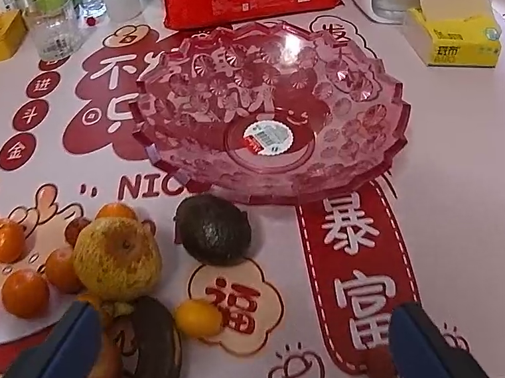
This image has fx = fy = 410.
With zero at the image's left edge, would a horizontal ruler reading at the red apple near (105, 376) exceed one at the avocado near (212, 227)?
no
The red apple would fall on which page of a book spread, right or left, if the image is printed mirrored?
right
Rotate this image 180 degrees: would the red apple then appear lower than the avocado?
no
